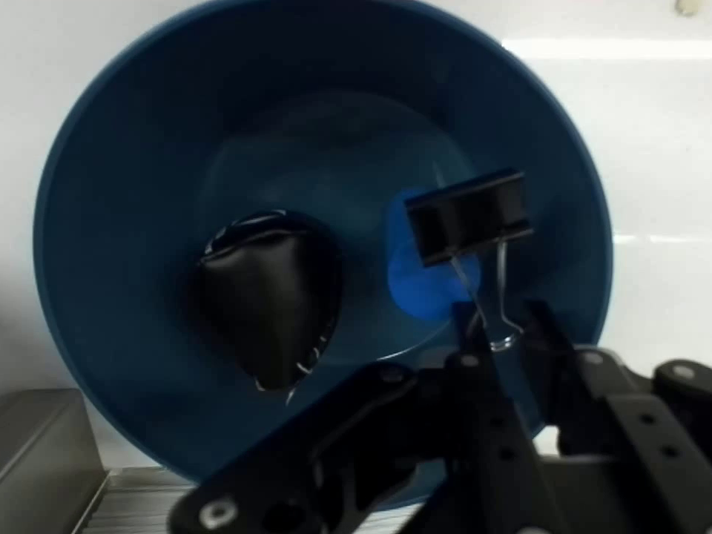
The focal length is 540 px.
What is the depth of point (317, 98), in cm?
20.8
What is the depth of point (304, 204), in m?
0.23
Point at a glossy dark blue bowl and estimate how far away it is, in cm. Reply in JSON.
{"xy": [294, 104], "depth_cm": 20.8}
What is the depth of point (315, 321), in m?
0.20
